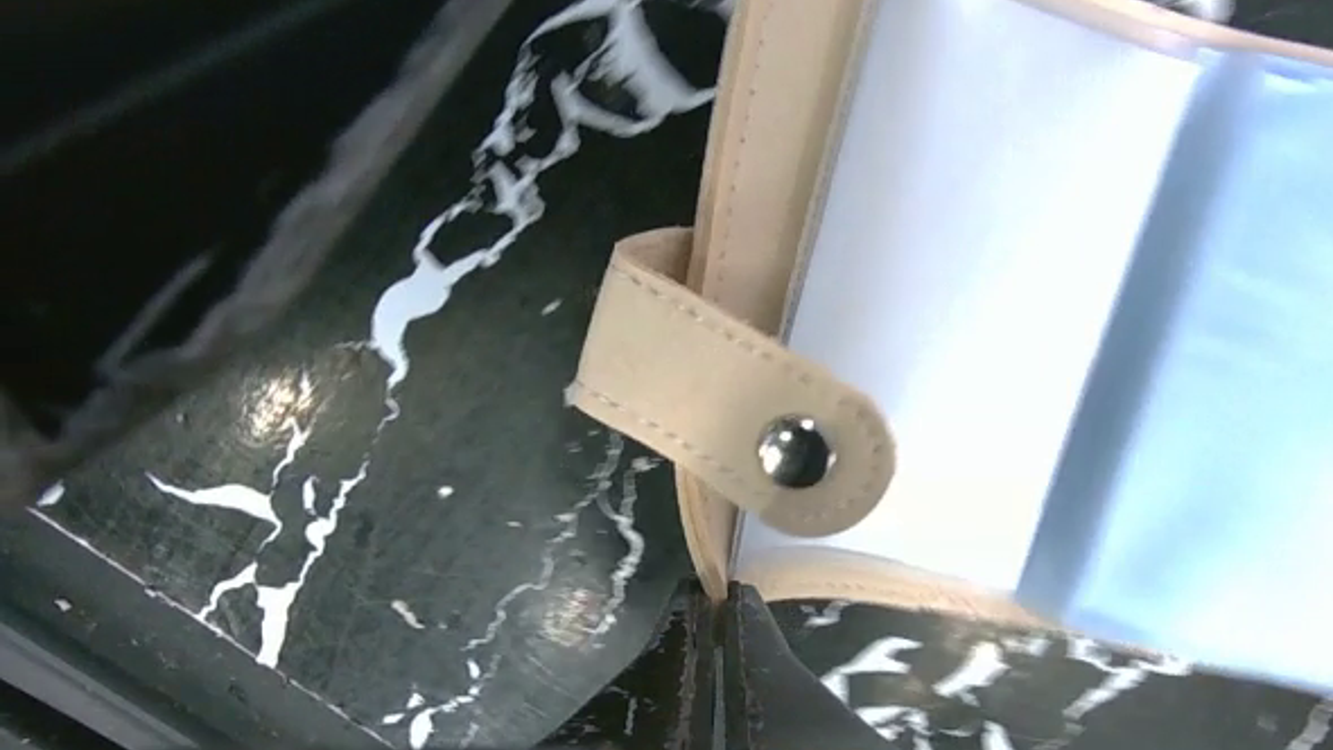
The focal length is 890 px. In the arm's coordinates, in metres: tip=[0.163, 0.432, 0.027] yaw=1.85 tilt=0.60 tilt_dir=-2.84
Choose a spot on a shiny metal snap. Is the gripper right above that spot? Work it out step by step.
Shiny metal snap: at (796, 457)
Going straight down, the gripper lands at: (723, 582)
Error right in the picture ~ 0.010 m
Error up in the picture ~ 0.032 m
Picture right, in the arm's axes = (cos(yaw), sin(yaw)) = (cos(1.85), sin(1.85)) = (-0.276, 0.961)
Picture up, in the arm's axes = (-sin(yaw), cos(yaw)) = (-0.961, -0.276)
Move = error right * picture right + error up * picture up = 0.010 * (-0.276, 0.961) + 0.032 * (-0.961, -0.276) = (-0.034, 0.001) m
Goal = tip + move = (0.163, 0.432) + (-0.034, 0.001) = (0.129, 0.433) m
Distance to move = sqrt((-0.034)**2 + 0.001**2) = 0.034 m
Lined up (within 0.02 m)? 0.034 >= 0.02, so no
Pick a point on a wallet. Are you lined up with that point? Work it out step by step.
Wallet: at (1042, 326)
Going straight down, the gripper lands at: (723, 582)
Error right in the picture ~ 0.054 m
Error up in the picture ~ 0.046 m
Picture right, in the arm's axes = (cos(yaw), sin(yaw)) = (cos(1.85), sin(1.85)) = (-0.276, 0.961)
Picture up, in the arm's axes = (-sin(yaw), cos(yaw)) = (-0.961, -0.276)
Move = error right * picture right + error up * picture up = 0.054 * (-0.276, 0.961) + 0.046 * (-0.961, -0.276) = (-0.059, 0.039) m
Goal = tip + move = (0.163, 0.432) + (-0.059, 0.039) = (0.104, 0.471) m
Distance to move = sqrt((-0.059)**2 + 0.039**2) = 0.071 m
Lined up (within 0.02 m)? 0.071 >= 0.02, so no
